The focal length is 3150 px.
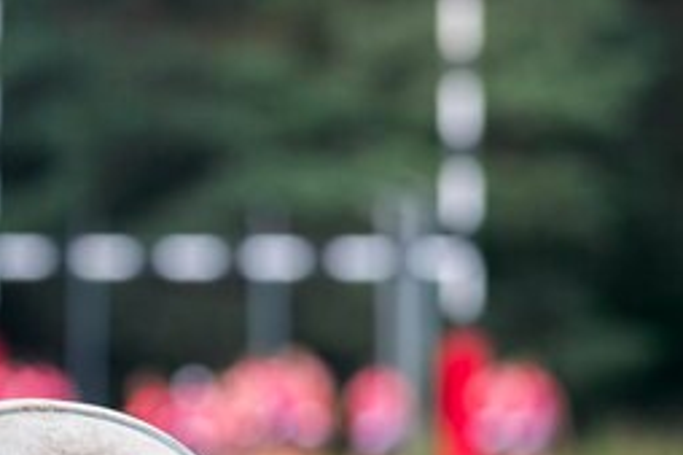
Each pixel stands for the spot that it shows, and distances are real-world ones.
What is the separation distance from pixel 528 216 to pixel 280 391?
41.5 feet

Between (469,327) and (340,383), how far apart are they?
280 cm

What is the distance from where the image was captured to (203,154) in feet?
143

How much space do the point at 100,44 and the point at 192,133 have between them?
1.74 m

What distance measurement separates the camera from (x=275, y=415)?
28.7 meters

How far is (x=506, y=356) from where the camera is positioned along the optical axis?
41.4 metres

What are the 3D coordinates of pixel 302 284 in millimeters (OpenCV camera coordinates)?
(-520, 753, 41965)

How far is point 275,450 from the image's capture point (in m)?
28.6

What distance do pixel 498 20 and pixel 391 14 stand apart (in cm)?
142

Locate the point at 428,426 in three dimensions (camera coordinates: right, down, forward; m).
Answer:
(1.00, 2.27, 36.04)

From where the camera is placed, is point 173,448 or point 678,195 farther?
point 678,195

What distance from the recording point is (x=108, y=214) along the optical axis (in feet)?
140

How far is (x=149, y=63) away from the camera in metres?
42.8

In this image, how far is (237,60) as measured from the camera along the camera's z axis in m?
42.1

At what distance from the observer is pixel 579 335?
1634 inches

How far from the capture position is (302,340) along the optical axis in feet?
137

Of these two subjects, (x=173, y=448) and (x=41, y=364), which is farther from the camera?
(x=41, y=364)

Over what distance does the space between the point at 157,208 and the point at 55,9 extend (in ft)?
10.5

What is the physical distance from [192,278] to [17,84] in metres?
3.61

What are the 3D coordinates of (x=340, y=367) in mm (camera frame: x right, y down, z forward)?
(-18, 1843, 41525)

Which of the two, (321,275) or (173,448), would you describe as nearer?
(173,448)
